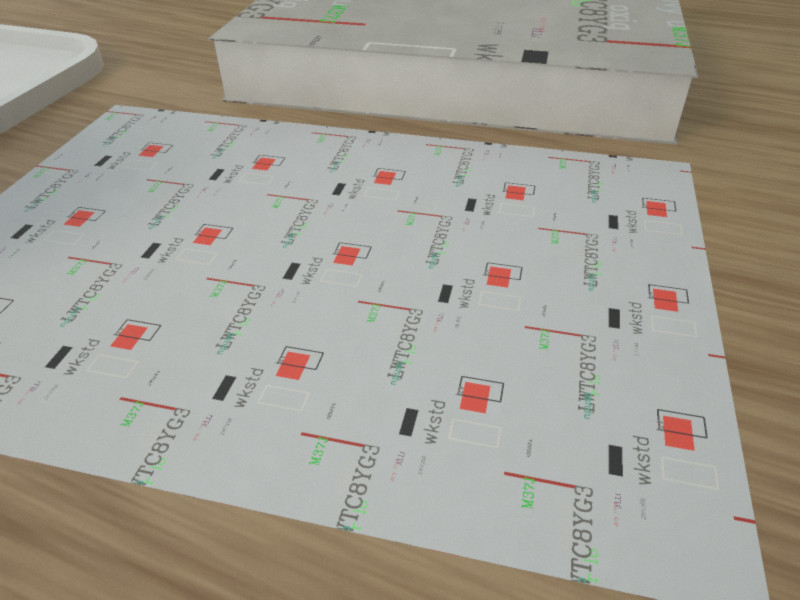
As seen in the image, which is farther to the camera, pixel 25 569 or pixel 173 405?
pixel 173 405

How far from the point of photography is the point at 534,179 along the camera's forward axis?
0.29 m

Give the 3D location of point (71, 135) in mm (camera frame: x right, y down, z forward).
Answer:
(-166, -83, 327)

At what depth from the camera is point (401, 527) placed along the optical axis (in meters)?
0.16

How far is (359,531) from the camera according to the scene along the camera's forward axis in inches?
6.45

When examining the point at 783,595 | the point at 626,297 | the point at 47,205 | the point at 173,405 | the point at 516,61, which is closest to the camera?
the point at 783,595

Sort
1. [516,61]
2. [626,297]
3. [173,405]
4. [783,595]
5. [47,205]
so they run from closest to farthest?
[783,595], [173,405], [626,297], [47,205], [516,61]

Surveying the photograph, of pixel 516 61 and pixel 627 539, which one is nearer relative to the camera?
pixel 627 539

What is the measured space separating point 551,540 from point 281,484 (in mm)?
72

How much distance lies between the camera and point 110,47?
416 millimetres

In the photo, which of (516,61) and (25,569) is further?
(516,61)

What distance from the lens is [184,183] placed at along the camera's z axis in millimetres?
290

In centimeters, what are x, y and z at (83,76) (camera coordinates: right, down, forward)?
(-18.3, -12.9, 37.3)

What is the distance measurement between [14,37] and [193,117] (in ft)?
0.56

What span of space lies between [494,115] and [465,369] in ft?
0.55

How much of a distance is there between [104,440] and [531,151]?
0.22 metres

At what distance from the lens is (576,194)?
279mm

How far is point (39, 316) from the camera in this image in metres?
0.23

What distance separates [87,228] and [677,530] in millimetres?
240

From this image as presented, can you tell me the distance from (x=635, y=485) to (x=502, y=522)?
38 mm

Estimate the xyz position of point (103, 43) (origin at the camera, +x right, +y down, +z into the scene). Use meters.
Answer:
(-0.194, -0.168, 0.422)

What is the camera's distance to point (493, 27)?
1.106ft

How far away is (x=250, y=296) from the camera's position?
0.23m
